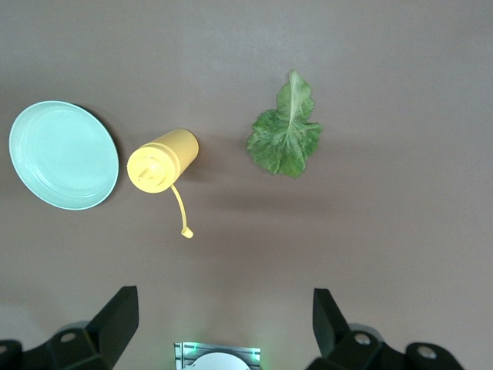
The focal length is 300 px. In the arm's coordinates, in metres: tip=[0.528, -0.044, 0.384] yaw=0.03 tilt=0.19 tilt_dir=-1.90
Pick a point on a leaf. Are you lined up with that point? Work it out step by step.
Leaf: pixel (283, 140)
Where the gripper would land: (254, 158)
Error right in the image ≈ 0.049 m
Error up in the image ≈ 0.034 m
Image right, in the arm's axes = (cos(yaw), sin(yaw)) = (cos(0.03), sin(0.03)) = (1.000, 0.030)
Image up, in the arm's axes = (-sin(yaw), cos(yaw)) = (-0.030, 1.000)
Move = error right × image right + error up × image up = 0.049 × (1.000, 0.030) + 0.034 × (-0.030, 1.000) = (0.048, 0.035) m
New position = tip + move = (0.528, -0.044) + (0.048, 0.035) = (0.576, -0.009) m
Distance to move = √(0.048² + 0.035²) = 0.059 m
Lined up (within 0.02 m)? 0.059 ≥ 0.02, so no
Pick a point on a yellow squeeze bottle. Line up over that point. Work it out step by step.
Yellow squeeze bottle: pixel (156, 165)
Where the gripper would land: (254, 158)
Error right in the image ≈ -0.114 m
Error up in the image ≈ 0.024 m (measured in the arm's xy plane; from this camera angle, the point appears below the landing spot)
Image right, in the arm's axes = (cos(yaw), sin(yaw)) = (cos(0.03), sin(0.03)) = (1.000, 0.030)
Image up, in the arm's axes = (-sin(yaw), cos(yaw)) = (-0.030, 1.000)
Move = error right × image right + error up × image up = -0.114 × (1.000, 0.030) + 0.024 × (-0.030, 1.000) = (-0.115, 0.021) m
New position = tip + move = (0.528, -0.044) + (-0.115, 0.021) = (0.413, -0.023) m
Distance to move = √((-0.115)² + 0.021²) = 0.117 m
Already lined up (within 0.02 m)? 0.117 ≥ 0.02, so no
